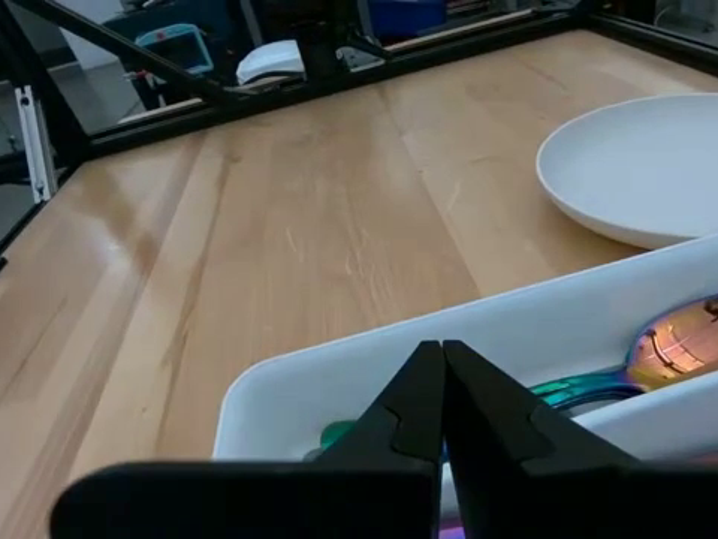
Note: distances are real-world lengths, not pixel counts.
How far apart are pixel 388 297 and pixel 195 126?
0.512 m

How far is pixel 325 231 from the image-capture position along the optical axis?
39.1 cm

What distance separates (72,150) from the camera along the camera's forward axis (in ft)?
2.276

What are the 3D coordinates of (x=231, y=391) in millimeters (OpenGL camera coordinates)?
(-53, -51, -205)

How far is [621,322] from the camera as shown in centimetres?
21.0

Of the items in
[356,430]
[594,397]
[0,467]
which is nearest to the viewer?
[356,430]

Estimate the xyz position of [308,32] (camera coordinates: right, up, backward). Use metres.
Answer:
(-0.065, 0.312, -0.644)

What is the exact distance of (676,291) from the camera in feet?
0.670

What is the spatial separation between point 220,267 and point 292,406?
0.644ft

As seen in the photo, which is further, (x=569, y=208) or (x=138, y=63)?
(x=138, y=63)

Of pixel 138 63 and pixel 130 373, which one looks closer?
pixel 130 373

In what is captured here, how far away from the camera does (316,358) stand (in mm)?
212

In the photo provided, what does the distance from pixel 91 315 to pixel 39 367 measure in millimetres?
51

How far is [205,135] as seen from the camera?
26.77 inches

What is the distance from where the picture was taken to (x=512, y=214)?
34.1 cm

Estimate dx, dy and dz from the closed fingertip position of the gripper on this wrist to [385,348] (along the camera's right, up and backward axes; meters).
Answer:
(-0.007, -0.015, -0.104)

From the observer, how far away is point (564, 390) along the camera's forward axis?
0.201 meters

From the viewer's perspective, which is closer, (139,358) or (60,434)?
(60,434)

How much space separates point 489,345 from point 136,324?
258 mm

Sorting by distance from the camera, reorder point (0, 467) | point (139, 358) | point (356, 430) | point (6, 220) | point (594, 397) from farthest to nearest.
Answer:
point (6, 220) → point (139, 358) → point (0, 467) → point (594, 397) → point (356, 430)

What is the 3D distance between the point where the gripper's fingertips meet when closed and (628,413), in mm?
99

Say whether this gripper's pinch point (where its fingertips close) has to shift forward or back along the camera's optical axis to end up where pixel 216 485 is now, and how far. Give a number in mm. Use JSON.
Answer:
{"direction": "back", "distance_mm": 73}

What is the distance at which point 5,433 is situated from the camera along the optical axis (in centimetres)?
29.7

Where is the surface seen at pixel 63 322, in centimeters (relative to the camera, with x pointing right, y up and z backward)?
(-22.2, -4.0, -38.0)

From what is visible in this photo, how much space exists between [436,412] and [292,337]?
0.236 m

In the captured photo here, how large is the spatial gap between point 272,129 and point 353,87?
0.141 metres

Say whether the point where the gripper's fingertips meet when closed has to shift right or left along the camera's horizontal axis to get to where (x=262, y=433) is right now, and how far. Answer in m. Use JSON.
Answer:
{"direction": "left", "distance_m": 0.059}
